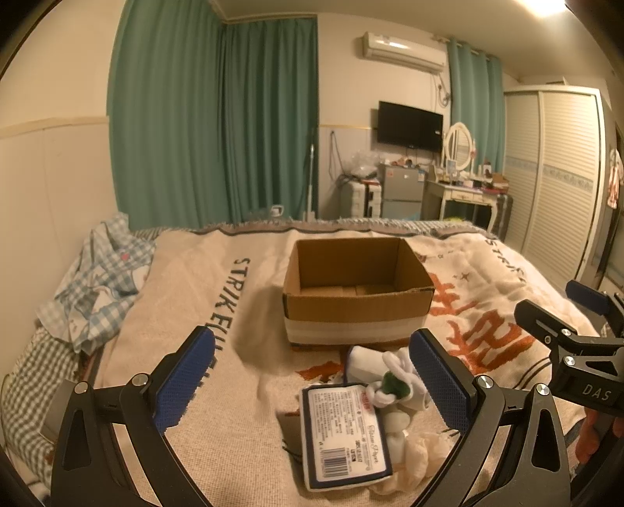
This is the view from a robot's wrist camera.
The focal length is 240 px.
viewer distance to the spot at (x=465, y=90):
1669 millimetres
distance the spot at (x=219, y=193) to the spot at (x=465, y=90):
2801 millimetres
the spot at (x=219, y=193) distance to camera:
2017 millimetres
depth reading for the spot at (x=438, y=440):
199 millimetres
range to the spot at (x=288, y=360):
352 millimetres
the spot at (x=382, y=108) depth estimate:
1852 millimetres
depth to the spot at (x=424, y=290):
303 millimetres
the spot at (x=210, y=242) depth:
625 millimetres
